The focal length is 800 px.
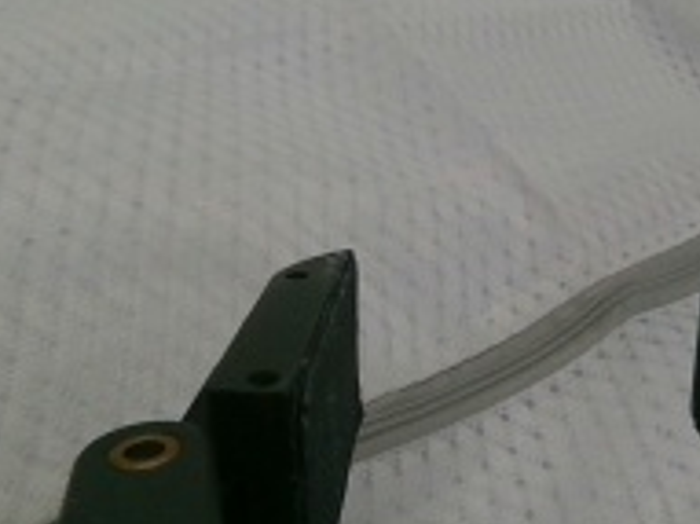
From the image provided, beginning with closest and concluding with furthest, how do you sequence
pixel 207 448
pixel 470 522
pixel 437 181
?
1. pixel 207 448
2. pixel 470 522
3. pixel 437 181

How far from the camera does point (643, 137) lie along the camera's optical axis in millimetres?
253

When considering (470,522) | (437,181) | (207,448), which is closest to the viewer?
(207,448)

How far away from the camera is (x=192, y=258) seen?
18.2cm

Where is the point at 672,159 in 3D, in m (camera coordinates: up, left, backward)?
(0.033, -0.103, -0.245)

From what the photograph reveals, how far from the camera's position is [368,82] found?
23.8cm

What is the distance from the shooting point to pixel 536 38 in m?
0.28

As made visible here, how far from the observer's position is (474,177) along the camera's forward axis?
0.22 meters

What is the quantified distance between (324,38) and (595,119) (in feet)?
0.29

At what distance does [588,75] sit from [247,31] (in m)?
0.11

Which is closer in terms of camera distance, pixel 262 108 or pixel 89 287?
pixel 89 287

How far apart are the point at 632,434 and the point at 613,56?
162mm

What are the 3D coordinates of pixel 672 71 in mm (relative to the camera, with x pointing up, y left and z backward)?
(71, -119, -285)

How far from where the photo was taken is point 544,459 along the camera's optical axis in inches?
6.39

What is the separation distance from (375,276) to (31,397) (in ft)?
0.25

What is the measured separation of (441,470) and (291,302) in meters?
0.08

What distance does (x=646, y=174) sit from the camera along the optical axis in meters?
0.24

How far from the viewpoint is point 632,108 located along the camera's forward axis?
262 mm

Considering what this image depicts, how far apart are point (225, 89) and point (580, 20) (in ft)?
0.47

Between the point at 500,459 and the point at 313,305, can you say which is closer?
the point at 313,305

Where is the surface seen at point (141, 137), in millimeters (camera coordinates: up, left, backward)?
(30, 50, -204)

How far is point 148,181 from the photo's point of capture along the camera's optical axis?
0.640 feet

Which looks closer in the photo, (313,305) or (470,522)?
(313,305)
